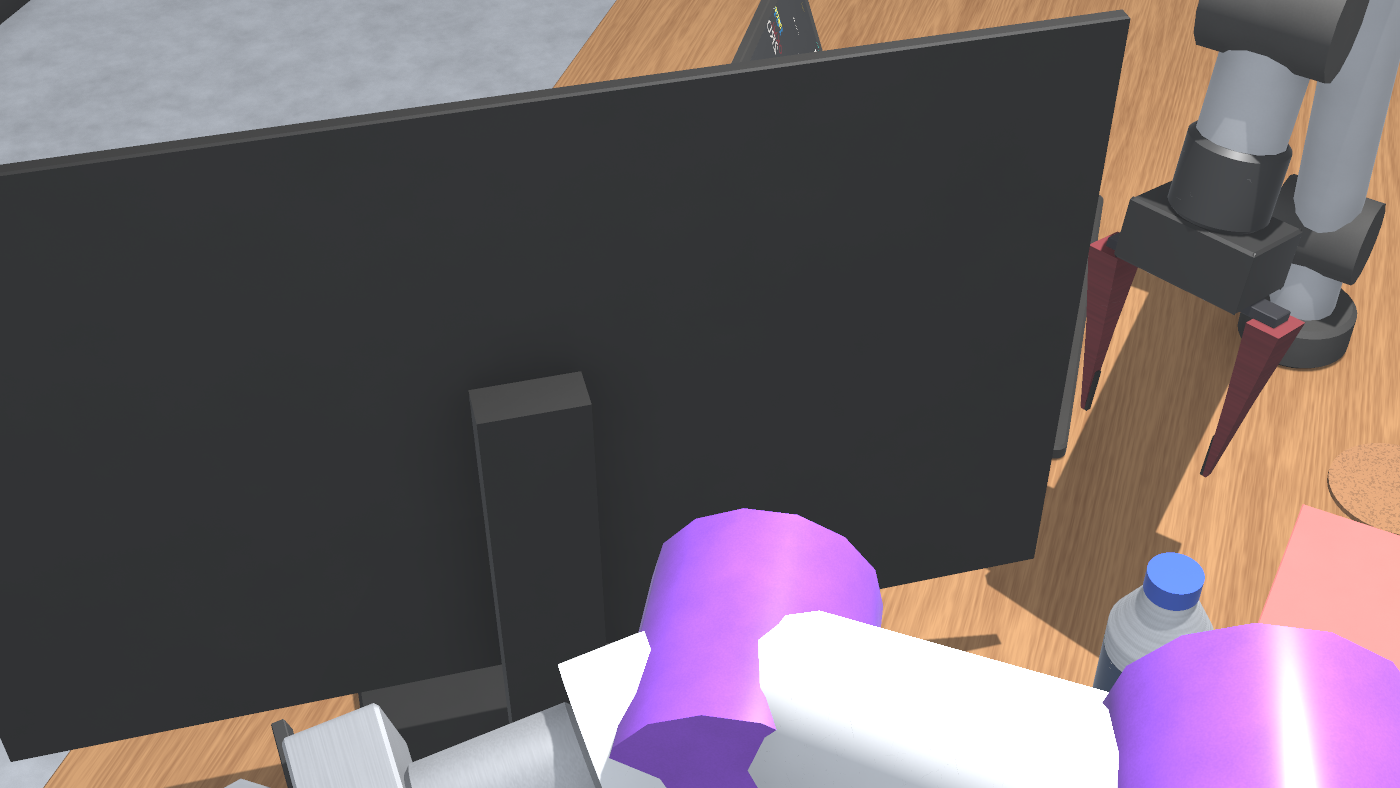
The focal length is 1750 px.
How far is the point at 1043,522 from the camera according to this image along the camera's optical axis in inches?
45.62

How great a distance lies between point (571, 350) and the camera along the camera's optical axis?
0.839m

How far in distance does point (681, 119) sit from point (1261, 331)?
1.108 feet

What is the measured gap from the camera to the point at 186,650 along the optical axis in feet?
2.966

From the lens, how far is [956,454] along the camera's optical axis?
0.956 metres

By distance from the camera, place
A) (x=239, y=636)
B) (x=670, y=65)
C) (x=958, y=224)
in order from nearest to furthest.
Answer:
1. (x=958, y=224)
2. (x=239, y=636)
3. (x=670, y=65)

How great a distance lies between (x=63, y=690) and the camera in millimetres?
900

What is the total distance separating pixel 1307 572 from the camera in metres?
1.082

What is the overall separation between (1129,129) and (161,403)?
0.973 m

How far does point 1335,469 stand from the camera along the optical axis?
1.190 metres

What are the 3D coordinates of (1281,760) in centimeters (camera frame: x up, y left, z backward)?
(-10.4, -16.6, -49.8)

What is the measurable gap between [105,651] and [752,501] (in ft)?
1.123

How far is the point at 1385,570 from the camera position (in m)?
1.083

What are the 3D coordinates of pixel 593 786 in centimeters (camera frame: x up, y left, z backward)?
(-15.7, 4.3, -69.8)

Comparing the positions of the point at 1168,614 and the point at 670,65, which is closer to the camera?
the point at 1168,614

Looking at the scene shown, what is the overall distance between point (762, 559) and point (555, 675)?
0.272 m

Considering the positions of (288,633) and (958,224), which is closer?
(958,224)

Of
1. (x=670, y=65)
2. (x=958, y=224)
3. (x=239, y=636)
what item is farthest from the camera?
(x=670, y=65)

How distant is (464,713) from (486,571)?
14.5cm

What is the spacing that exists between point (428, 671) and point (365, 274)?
0.275 meters

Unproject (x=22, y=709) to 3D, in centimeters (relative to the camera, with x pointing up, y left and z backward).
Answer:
(-16.3, 34.9, -90.2)

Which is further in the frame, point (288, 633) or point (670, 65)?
point (670, 65)

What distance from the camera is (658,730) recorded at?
66.5 centimetres
